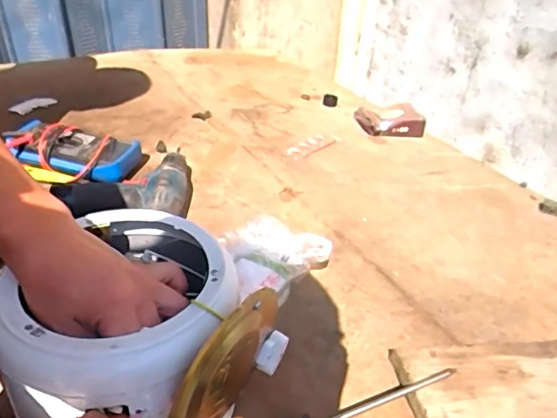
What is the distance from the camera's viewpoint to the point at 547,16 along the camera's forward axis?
109.0 cm

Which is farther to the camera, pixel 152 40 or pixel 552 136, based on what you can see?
pixel 152 40

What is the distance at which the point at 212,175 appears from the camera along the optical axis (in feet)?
2.70

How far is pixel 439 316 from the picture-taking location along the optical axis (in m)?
0.57

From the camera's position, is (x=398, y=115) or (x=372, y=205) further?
(x=398, y=115)

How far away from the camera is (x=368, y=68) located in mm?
1644

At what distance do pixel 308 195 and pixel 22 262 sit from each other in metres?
0.50

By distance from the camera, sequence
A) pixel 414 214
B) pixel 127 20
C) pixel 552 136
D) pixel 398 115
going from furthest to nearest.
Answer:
pixel 127 20 → pixel 552 136 → pixel 398 115 → pixel 414 214

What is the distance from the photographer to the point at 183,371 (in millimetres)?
335

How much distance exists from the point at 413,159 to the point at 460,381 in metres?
0.53

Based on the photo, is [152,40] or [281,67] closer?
[281,67]

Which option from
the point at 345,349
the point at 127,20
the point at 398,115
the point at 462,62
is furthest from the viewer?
the point at 127,20

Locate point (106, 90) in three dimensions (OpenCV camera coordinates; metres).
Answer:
(-0.410, -0.282, 1.167)

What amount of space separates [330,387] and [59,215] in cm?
30.0

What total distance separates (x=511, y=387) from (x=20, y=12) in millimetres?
1463

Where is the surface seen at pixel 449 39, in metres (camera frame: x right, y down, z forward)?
(0.459, -0.457, 1.319)

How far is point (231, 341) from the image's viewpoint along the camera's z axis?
0.35m

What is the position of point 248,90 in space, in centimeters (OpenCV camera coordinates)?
(-7.0, -27.7, 114.9)

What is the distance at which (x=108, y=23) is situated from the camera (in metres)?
1.46

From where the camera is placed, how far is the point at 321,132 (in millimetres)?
989

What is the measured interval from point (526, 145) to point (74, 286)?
3.940 ft

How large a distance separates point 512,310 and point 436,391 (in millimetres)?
198

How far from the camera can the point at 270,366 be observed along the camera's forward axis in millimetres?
431
